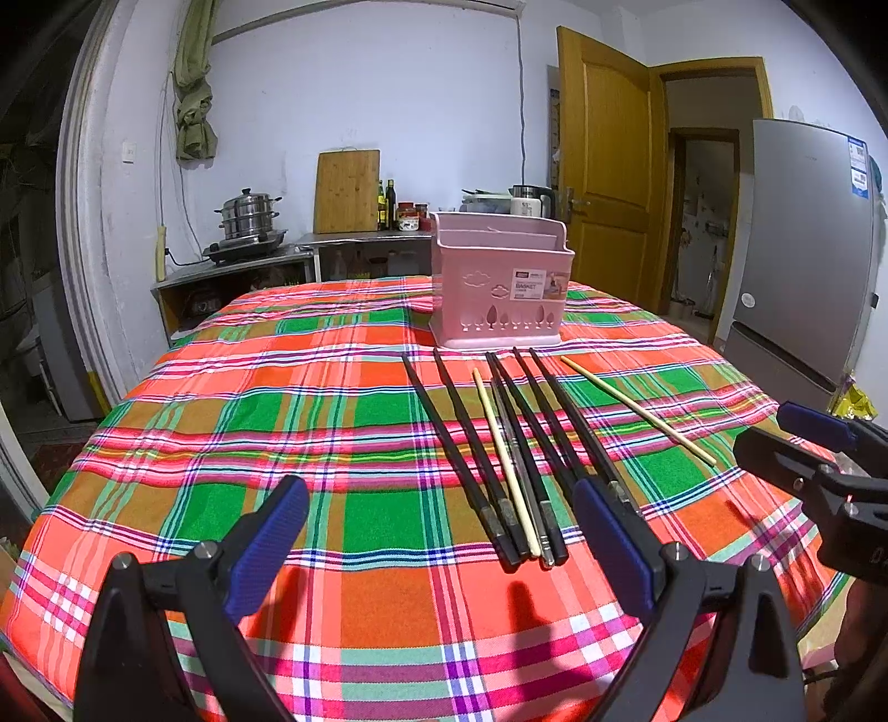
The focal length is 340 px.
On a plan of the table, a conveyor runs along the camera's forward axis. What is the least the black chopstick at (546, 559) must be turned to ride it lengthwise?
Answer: 2 deg.
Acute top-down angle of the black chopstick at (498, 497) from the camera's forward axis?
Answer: 14 deg.
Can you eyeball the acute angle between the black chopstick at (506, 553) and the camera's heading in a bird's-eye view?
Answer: 32 deg.
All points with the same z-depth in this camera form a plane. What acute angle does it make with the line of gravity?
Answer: 27 deg.
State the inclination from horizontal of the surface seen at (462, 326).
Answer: 88 deg.
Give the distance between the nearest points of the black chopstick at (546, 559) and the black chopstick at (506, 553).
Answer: 1 cm.
